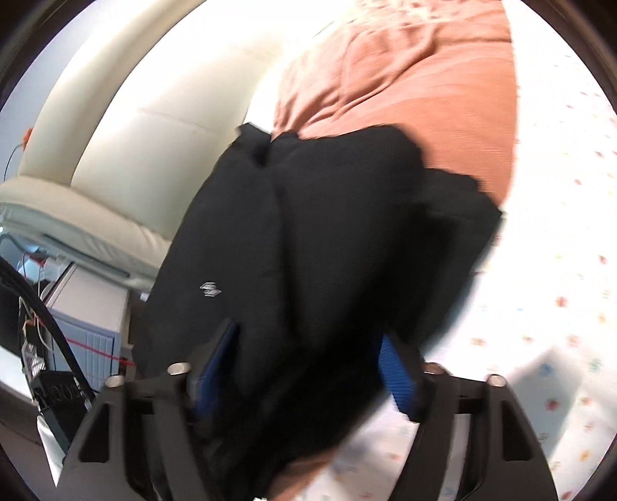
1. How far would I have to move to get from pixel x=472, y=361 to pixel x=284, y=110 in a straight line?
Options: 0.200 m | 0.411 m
0.411 m
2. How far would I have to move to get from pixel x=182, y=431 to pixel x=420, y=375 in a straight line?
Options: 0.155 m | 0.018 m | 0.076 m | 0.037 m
0.076 m
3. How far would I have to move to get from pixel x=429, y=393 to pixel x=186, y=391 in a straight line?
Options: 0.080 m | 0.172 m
0.080 m
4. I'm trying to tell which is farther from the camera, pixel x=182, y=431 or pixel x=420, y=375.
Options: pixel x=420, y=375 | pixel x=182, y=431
pixel x=420, y=375
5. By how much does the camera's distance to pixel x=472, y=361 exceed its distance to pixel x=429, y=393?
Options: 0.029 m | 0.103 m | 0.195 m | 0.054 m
0.054 m
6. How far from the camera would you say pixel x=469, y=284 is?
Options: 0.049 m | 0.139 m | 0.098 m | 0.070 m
0.139 m
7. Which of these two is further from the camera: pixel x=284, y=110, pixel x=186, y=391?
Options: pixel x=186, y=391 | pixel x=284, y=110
pixel x=284, y=110
